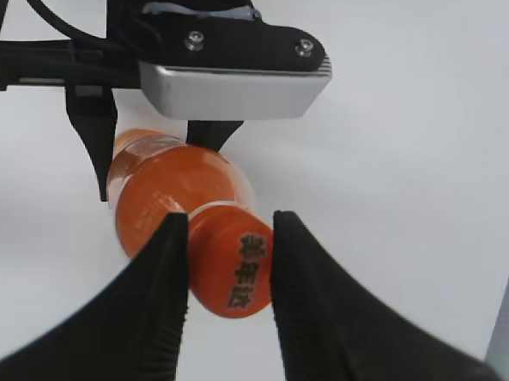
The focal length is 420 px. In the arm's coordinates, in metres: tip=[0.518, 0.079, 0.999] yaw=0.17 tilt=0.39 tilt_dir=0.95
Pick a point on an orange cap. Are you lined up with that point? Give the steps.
Orange cap: pixel (236, 268)
Where the gripper would land: (232, 247)
Offset right in the image ≈ -0.001 m
Offset up in the image ≈ -0.003 m
Image right, in the arm's axes = (cos(yaw), sin(yaw)) = (cos(0.17), sin(0.17)) = (0.986, 0.169)
Image up, in the arm's axes = (-sin(yaw), cos(yaw)) = (-0.169, 0.986)
Move = offset right · image right + offset up · image up = -0.001 · (0.986, 0.169) + (-0.003) · (-0.169, 0.986) = (0.000, -0.003) m
Goal = tip + move = (0.518, 0.079) + (0.000, -0.003) = (0.518, 0.076) m
Length of the move = √(0.000² + (-0.003)²) = 0.003 m
Lined up (within 0.02 m)? 0.003 < 0.02, so yes
